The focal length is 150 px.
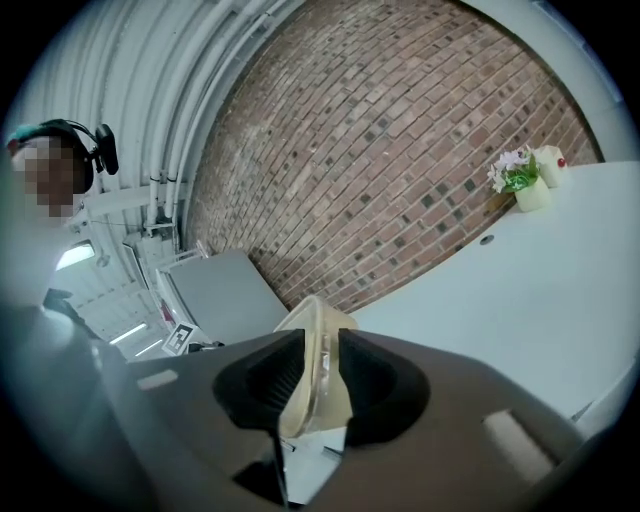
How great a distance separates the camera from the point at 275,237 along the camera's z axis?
87.9 cm

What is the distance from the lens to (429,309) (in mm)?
374

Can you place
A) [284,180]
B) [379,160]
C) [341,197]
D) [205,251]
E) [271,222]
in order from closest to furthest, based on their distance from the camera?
[379,160] → [341,197] → [284,180] → [271,222] → [205,251]

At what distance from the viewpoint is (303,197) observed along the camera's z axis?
71.8 centimetres

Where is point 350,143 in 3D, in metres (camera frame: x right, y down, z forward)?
(0.125, -0.470, 0.545)

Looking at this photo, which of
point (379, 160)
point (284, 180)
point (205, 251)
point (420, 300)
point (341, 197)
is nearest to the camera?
point (420, 300)

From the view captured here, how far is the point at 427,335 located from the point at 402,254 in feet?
1.186

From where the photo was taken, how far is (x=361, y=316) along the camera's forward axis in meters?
0.663

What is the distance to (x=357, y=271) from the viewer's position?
709 millimetres

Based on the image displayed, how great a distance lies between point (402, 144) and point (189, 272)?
3.666 ft

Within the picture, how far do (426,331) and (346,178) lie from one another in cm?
61.8

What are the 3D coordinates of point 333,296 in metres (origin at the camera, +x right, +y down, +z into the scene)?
(0.070, 0.227, 0.817)

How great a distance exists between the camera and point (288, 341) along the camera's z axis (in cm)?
9.0

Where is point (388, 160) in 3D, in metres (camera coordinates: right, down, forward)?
(0.264, -0.371, 0.507)

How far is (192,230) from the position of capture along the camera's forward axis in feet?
4.772

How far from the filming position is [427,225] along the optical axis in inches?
20.28

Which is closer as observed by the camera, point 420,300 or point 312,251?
point 420,300

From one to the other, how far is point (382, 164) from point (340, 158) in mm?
180

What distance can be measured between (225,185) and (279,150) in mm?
559

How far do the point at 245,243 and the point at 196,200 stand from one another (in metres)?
0.883

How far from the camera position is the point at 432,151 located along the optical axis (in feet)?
1.384

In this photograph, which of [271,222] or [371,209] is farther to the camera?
[271,222]

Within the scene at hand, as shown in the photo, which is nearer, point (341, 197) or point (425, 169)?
point (425, 169)
